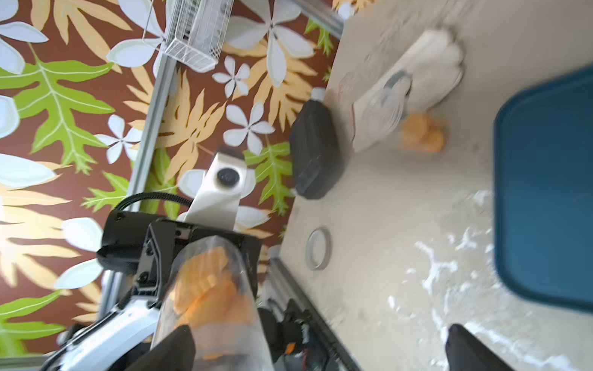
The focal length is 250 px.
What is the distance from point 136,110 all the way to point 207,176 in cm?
50.3

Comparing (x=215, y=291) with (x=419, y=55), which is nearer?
(x=215, y=291)

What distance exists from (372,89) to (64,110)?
2.169 feet

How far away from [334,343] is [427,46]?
21.12 inches

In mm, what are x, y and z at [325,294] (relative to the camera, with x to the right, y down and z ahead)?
(65, 224, 546)

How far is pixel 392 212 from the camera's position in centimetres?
42.9

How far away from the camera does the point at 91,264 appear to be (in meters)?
0.654

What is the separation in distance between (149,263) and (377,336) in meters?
0.352

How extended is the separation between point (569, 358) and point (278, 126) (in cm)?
72.7

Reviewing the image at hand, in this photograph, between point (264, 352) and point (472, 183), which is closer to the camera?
point (264, 352)

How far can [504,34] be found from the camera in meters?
0.327

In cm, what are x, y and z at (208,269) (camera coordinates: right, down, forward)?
(-5.9, 5.4, 17.8)

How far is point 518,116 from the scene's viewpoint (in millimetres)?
286

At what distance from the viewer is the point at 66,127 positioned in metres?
0.596

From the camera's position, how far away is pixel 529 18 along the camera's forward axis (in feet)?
0.993

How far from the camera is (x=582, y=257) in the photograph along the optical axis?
0.692 ft

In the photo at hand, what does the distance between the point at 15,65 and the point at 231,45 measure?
1.389 feet

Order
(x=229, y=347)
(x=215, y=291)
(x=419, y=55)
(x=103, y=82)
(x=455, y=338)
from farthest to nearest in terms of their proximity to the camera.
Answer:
(x=103, y=82) → (x=419, y=55) → (x=215, y=291) → (x=229, y=347) → (x=455, y=338)

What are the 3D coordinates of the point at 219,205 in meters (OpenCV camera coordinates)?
(-0.077, 0.019, 0.268)

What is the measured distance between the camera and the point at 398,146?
0.451m

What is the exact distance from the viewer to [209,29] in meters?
0.536

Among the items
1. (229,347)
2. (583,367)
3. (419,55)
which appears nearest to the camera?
(229,347)

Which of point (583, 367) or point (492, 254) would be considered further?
point (492, 254)
